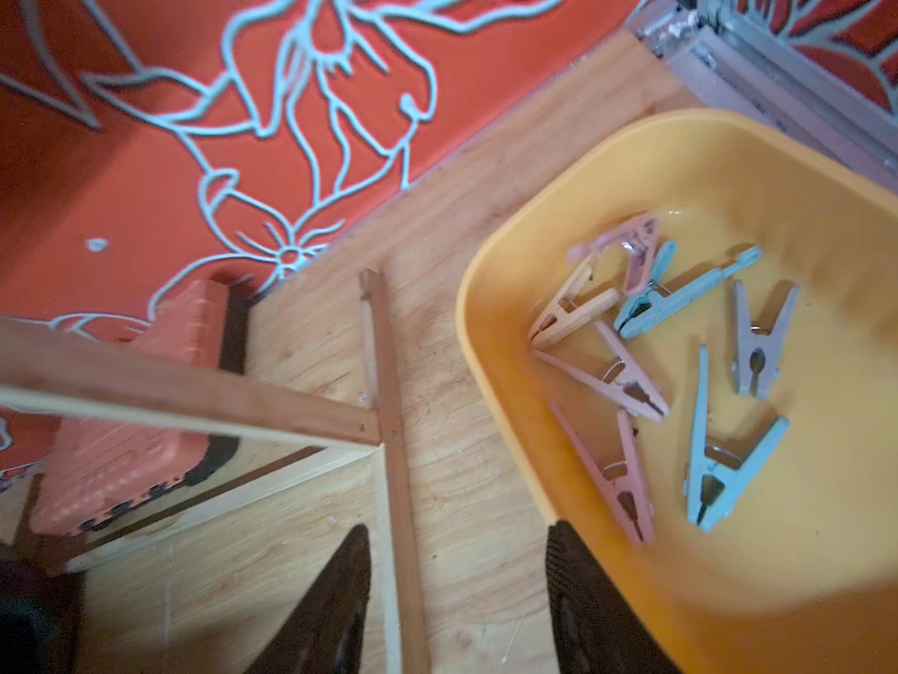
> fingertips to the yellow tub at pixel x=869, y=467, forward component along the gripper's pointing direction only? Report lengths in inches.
approximately 2.2 inches
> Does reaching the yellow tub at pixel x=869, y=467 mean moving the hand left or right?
right
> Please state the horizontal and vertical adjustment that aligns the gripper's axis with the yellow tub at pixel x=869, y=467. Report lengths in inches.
right 6.7 inches, then down 1.3 inches
